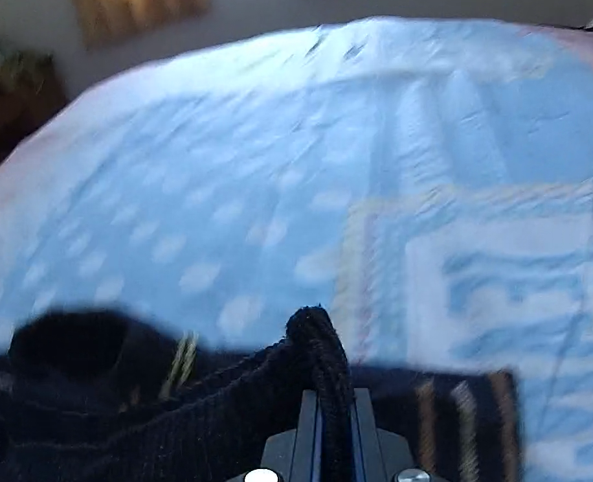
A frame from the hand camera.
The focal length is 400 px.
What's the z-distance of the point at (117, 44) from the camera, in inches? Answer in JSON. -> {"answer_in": 70.3}
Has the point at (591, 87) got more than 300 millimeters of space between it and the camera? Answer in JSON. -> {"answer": true}
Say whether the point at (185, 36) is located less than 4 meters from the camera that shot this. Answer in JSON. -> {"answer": true}
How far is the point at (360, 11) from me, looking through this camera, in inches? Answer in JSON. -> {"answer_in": 61.3}
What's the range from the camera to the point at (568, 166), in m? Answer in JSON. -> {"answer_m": 0.296}
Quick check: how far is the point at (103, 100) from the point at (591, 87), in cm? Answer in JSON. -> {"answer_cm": 101.6}
